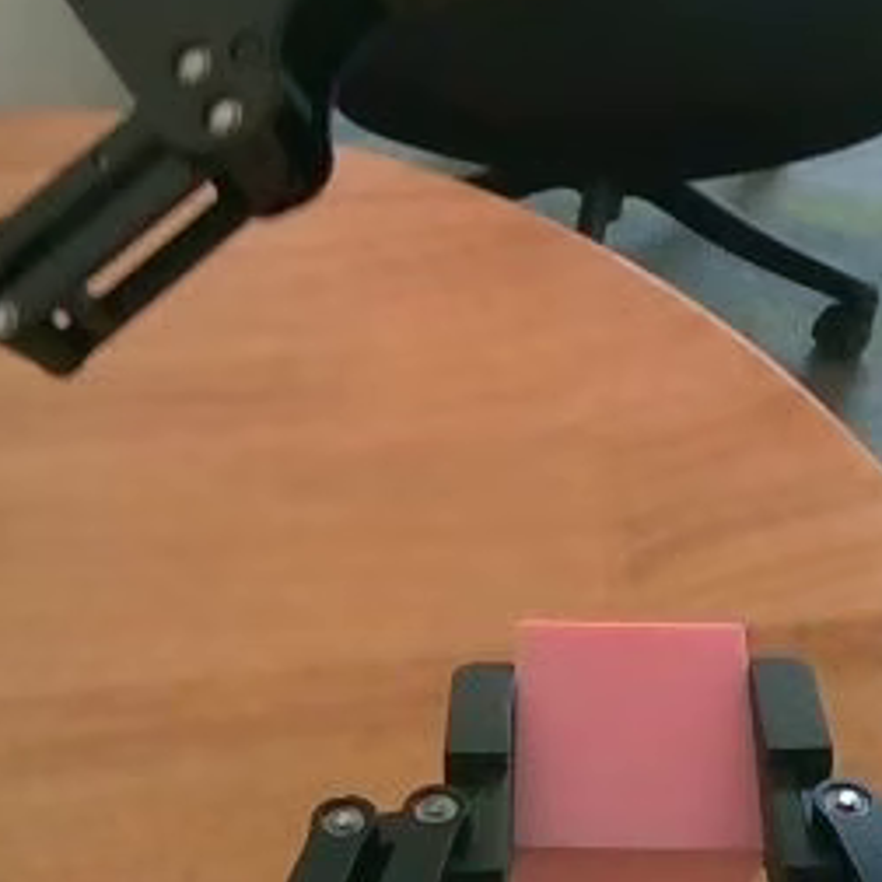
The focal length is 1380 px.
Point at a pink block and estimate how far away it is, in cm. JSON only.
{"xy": [638, 757], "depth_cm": 16.8}
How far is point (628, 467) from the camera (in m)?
0.357
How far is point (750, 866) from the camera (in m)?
0.164
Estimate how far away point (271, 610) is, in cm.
32.5
